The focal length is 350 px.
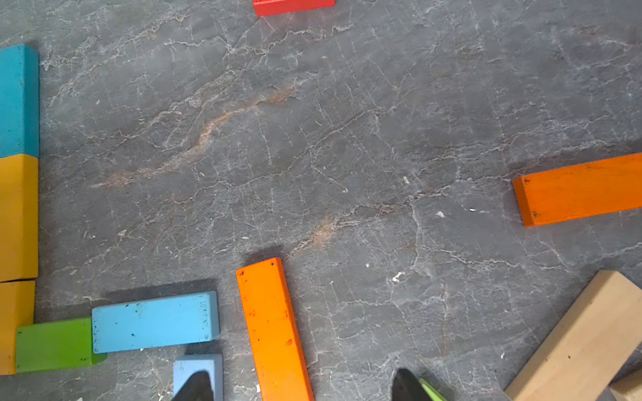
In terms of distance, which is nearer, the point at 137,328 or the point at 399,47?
the point at 137,328

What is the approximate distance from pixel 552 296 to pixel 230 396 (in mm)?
212

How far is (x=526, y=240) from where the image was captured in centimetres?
22.7

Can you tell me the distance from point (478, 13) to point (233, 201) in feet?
0.698

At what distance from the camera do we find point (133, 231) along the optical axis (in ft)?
0.855

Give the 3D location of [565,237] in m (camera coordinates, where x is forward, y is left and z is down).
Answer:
(0.225, -0.149, 0.021)

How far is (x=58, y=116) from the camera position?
283 millimetres

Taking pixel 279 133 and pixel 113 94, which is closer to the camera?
pixel 279 133

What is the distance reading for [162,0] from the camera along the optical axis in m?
0.287

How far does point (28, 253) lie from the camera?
25.8 centimetres

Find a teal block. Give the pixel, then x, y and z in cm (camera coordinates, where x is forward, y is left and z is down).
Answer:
(15,101), at (27.3, 24.9, -7.5)

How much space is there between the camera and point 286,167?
0.253m

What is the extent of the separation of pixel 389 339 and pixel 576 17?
0.234 m

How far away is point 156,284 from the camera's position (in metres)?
0.253

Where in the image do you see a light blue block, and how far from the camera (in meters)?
(153, 321), 0.234 meters

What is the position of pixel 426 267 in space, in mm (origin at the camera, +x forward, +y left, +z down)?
(231, -67, 40)

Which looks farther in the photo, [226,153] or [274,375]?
[226,153]

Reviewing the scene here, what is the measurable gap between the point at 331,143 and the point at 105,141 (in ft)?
0.597

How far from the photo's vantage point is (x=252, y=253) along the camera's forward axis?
247mm
